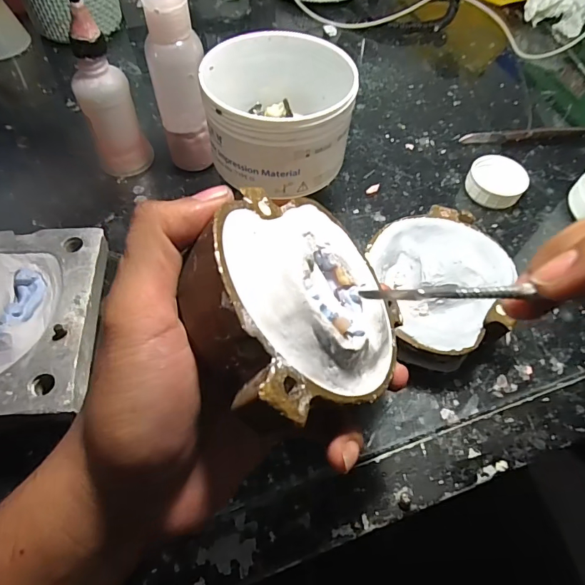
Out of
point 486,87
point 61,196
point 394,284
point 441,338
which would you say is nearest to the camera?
point 441,338

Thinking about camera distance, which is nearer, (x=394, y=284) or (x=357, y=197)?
(x=394, y=284)

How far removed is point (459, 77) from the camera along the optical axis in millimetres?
444

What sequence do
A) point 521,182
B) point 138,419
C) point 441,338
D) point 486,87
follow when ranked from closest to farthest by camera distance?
1. point 138,419
2. point 441,338
3. point 521,182
4. point 486,87

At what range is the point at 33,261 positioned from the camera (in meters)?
0.246

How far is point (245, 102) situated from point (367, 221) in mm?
127

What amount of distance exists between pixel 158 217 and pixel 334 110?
135mm

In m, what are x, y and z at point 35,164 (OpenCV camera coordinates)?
(-0.317, -0.158, 0.517)

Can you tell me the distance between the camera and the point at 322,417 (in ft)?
0.809

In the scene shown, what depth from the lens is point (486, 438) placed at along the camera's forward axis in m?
0.247

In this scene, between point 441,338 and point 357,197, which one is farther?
point 357,197

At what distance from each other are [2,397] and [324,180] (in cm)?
21.1

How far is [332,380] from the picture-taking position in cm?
14.5

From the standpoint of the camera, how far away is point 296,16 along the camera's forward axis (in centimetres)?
50.3

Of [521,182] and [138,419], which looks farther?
[521,182]

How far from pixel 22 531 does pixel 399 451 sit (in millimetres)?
184

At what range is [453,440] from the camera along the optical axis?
0.246m

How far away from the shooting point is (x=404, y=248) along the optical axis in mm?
280

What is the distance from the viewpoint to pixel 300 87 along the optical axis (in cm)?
29.2

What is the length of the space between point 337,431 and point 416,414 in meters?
0.050

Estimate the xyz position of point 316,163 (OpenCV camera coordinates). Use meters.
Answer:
(0.014, -0.077, 0.252)

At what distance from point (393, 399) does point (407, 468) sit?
0.039 m

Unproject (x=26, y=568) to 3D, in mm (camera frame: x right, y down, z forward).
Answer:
(-82, 86, 130)
